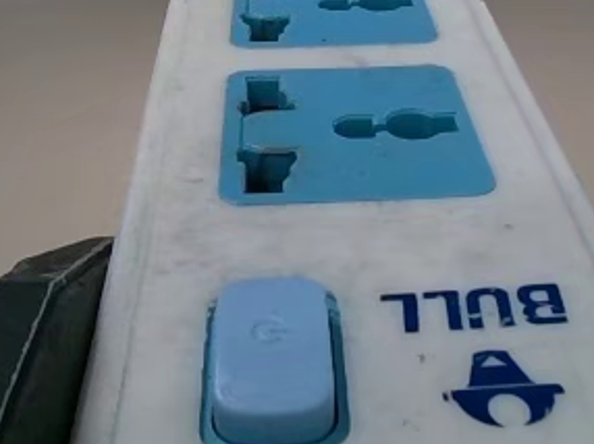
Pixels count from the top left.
camera depth of the long white three-socket power strip at 366,233 (millimetres)	87
pixel 514,137 camera depth (millimetres)	103
camera-nearest of pixel 104,291 and pixel 167,111	pixel 104,291
sensor-to-pixel 345,142 distance (millimetres)	104
deeper object, pixel 536,285 vs pixel 248,150	pixel 248,150
